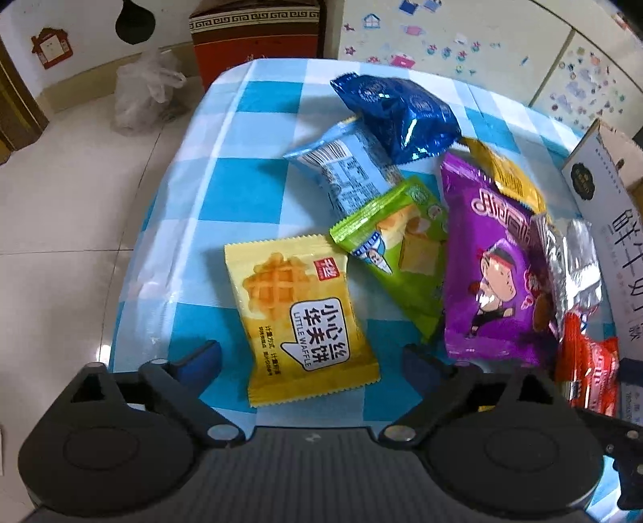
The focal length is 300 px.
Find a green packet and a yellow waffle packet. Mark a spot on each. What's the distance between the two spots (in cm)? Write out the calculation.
Green packet: pixel (398, 233), depth ≈ 15.7 cm
Yellow waffle packet: pixel (309, 345), depth ≈ 14.1 cm
Difference in the image plane ≈ 7.4 cm
Depth difference = 15.7 − 14.1 = 1.6 cm
Straight-line distance = √(difference in the image plane² + depth difference²) = √(7.4² + 1.6²) = 7.6 cm
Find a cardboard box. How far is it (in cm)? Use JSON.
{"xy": [233, 33], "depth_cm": 34.4}
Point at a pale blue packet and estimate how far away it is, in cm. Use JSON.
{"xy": [347, 162], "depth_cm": 17.3}
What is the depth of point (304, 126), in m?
0.215
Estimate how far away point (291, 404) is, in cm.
14.2
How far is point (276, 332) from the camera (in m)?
0.141
